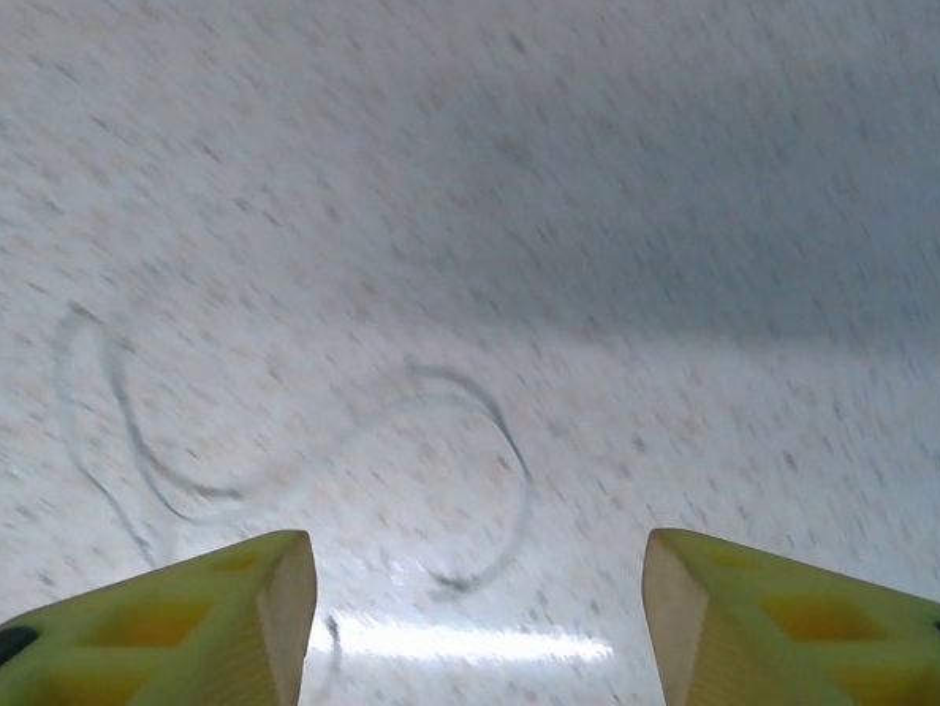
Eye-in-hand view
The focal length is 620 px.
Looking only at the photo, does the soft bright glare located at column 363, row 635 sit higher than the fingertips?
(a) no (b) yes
a
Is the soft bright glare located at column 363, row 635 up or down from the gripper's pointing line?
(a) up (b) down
b
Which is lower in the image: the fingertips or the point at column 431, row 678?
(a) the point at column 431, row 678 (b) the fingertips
a
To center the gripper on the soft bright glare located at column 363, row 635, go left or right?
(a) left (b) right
a
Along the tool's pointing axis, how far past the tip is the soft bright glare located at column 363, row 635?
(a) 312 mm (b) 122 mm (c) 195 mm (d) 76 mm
d
